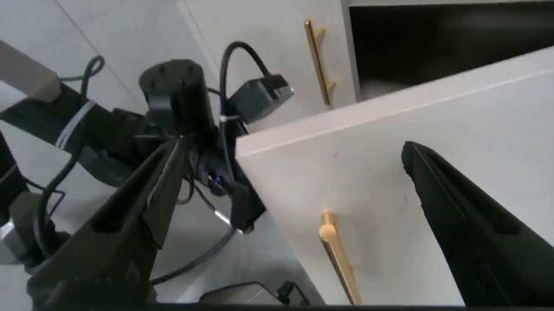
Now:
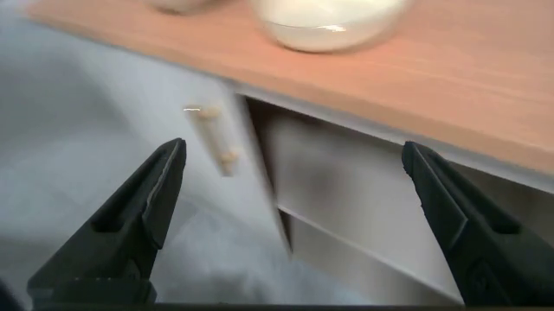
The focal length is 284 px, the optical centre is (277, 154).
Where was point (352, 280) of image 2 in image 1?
hidden
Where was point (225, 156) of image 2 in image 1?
[326, 85]
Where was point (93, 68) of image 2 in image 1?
[210, 26]
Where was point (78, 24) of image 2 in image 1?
out of view
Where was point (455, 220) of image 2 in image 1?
on the gripper
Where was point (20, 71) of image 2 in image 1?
[156, 33]
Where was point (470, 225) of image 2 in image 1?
on the gripper
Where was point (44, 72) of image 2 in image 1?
[171, 35]
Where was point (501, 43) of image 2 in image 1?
out of view
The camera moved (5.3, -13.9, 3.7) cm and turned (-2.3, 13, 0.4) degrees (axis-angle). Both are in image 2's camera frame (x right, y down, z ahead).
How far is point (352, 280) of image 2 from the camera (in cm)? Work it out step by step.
Match in image 1: hidden, so can't triangulate
Depth ≈ 70.9 cm
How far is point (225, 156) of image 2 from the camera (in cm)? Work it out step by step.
Match in image 1: (326, 85)
Lens distortion: small
With the camera's turn undone = (326, 85) rotated by (2.3, -13, -0.4) degrees = (261, 74)
Shift in y = 74 - 156 = -82 px
Pixels from centre = 74 - 154 = -80 px
Depth = (focal length * move down - pixels from centre * move ahead) / shift = (284 * (-13.9) - (-80) * 3.7) / (-82) = (-3947.6 - (-296)) / (-82) = -3651.6 / (-82) = 44.5 cm
